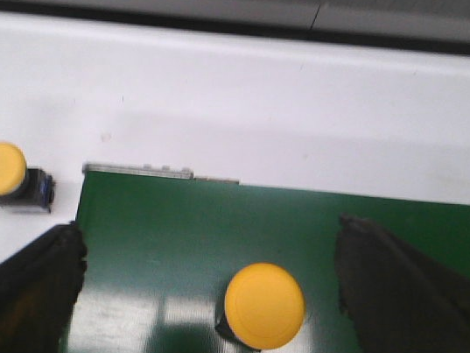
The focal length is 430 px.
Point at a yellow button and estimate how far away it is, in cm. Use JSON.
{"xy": [263, 303], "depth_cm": 20.0}
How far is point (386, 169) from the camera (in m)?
0.374
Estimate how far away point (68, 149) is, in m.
0.378
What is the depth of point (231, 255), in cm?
28.3
